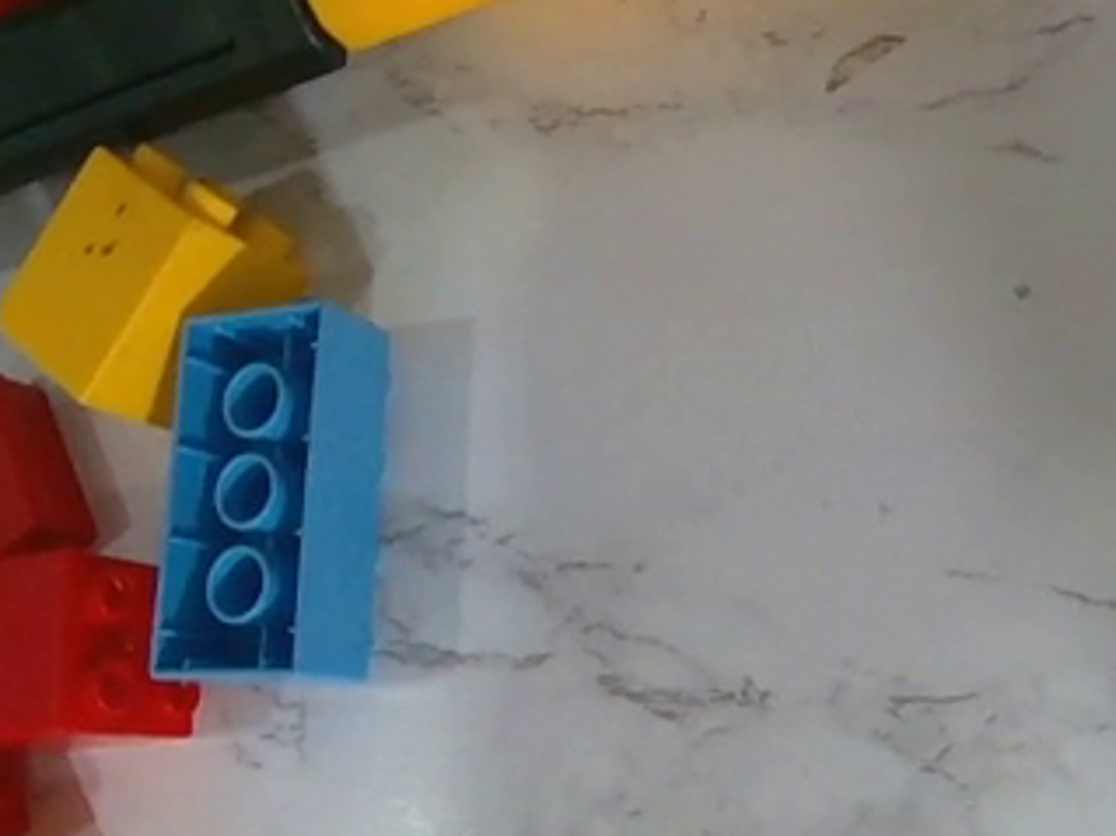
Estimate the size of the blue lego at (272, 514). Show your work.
Real span ~ 6.4 cm
Edges: (260, 678), (288, 305)
Apparent span = sqrt((288 - 260)**2 + (678 - 305)**2) = 374 px
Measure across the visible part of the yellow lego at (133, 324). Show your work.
Real span ~ 4.4 cm
Edges: (84, 405), (216, 191)
Apparent span = sqrt((216 - 84)**2 + (405 - 191)**2) = 251 px
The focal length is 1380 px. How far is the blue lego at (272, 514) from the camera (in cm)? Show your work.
Depth = focal length * real span / apparent span = 1380 * 6.4 / 374 = 23.6 cm
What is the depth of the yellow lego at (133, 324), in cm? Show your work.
Depth = focal length * real span / apparent span = 1380 * 4.4 / 251 = 24.2 cm
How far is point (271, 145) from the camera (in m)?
0.276
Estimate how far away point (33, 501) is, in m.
0.264
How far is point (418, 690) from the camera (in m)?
0.239
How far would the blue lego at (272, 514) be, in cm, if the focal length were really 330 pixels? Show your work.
Depth = focal length * real span / apparent span = 330 * 6.4 / 374 = 5.6 cm
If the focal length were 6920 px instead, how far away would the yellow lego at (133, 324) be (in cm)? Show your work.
Depth = focal length * real span / apparent span = 6920 * 4.4 / 251 = 121.3 cm
